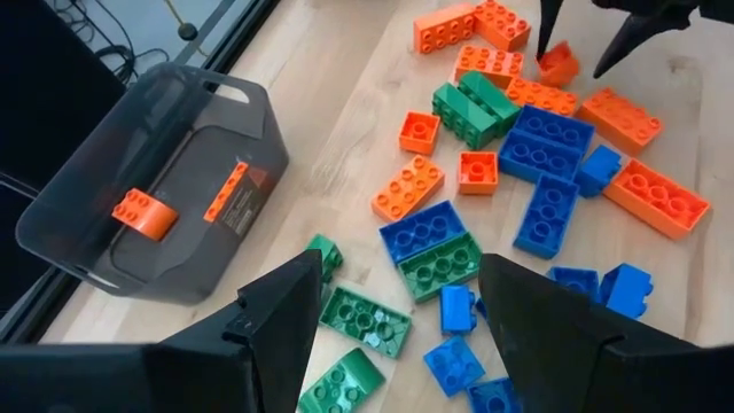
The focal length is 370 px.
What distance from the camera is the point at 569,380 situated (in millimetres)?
67

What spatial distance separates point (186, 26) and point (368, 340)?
1.423 m

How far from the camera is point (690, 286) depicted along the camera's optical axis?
0.934 ft

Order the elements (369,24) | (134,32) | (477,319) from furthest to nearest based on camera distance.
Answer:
(134,32)
(369,24)
(477,319)

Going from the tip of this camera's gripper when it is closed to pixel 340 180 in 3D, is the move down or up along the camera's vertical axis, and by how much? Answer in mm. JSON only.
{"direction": "up", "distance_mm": 48}

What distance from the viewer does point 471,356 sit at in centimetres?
26.8

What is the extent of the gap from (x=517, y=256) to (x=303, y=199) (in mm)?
202

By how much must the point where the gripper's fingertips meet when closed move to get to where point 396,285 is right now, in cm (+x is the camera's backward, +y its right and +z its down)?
(-20.5, 1.2, 4.4)

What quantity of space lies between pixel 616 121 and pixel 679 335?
0.183 m

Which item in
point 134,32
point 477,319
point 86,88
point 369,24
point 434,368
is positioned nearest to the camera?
point 434,368

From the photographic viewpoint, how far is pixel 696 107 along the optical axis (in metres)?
0.350

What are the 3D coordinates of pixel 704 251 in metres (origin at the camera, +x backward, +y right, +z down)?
(-0.294, 0.268, 0.033)

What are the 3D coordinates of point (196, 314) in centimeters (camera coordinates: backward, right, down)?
(-32.5, -15.2, 9.2)

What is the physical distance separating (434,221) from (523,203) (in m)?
0.086

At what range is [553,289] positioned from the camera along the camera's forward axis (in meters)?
0.080

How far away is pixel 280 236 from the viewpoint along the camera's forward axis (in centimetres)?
34.7

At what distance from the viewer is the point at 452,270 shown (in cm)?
30.2

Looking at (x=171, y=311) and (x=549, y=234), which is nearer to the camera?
(x=549, y=234)

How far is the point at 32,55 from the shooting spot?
1137 mm

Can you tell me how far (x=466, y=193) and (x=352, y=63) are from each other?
0.213 m

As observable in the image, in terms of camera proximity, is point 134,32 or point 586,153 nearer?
point 586,153

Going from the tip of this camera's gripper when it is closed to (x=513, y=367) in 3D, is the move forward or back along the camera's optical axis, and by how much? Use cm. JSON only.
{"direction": "back", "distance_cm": 2.1}

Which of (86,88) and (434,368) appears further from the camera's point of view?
(86,88)

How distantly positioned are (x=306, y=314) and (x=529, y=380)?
0.052m

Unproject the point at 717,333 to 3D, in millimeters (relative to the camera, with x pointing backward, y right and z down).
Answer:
(-269, 254, 90)

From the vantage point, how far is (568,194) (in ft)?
1.019

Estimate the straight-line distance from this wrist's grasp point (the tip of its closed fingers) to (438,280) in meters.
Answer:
0.199
